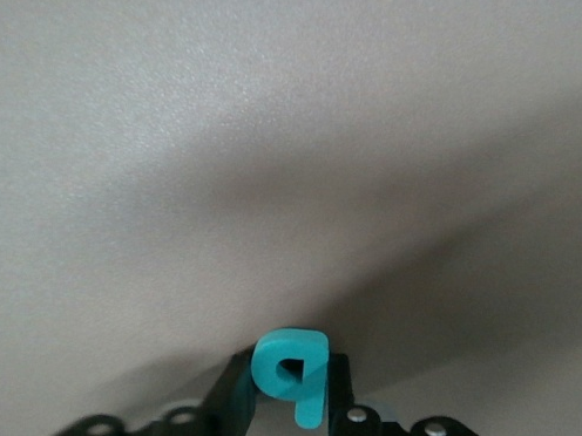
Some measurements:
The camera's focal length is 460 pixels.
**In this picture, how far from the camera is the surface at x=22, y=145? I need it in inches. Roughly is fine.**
Roughly 6 in.

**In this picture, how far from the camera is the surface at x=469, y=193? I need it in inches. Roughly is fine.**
Roughly 6 in.

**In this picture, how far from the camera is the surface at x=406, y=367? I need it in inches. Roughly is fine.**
Roughly 6 in.

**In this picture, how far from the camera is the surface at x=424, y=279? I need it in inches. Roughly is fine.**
Roughly 6 in.

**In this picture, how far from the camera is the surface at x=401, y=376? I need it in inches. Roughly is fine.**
Roughly 6 in.

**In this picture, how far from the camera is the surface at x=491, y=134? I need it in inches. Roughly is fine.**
Roughly 6 in.

